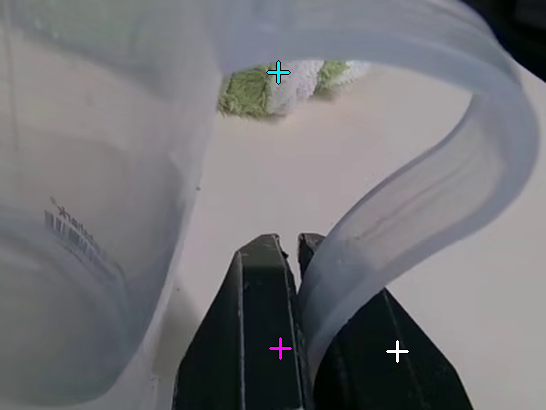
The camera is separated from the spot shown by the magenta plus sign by 6 cm.
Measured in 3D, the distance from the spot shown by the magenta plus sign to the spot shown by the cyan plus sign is 14 cm.
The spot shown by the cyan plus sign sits 19 cm from the camera.
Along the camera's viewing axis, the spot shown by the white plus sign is 7 cm out.
